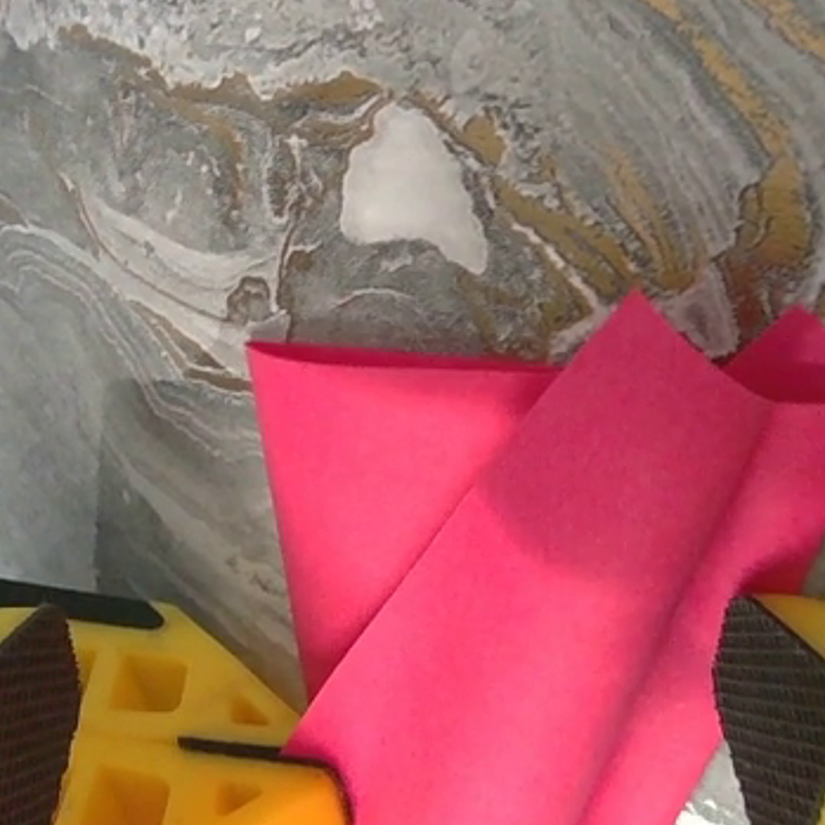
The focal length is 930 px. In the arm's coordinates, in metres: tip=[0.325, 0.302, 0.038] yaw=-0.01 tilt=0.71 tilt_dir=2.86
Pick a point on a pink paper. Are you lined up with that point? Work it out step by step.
Pink paper: at (521, 542)
Where the gripper would land, going straight down: (456, 599)
Offset right in the picture ≈ 0.008 m
Offset up in the picture ≈ 0.010 m
Picture right, in the arm's axes = (cos(yaw), sin(yaw)) = (cos(-0.01), sin(-0.01)) = (1.000, -0.010)
Picture up, in the arm's axes = (-sin(yaw), cos(yaw)) = (0.010, 1.000)
Move = offset right × picture right + offset up × picture up = 0.008 × (1.000, -0.010) + 0.010 × (0.010, 1.000) = (0.008, 0.010) m
Target = tip + move = (0.325, 0.302) + (0.008, 0.010) = (0.333, 0.312) m
Distance to move = √(0.008² + 0.010²) = 0.013 m
Lined up (within 0.02 m)? 0.013 < 0.02, so yes
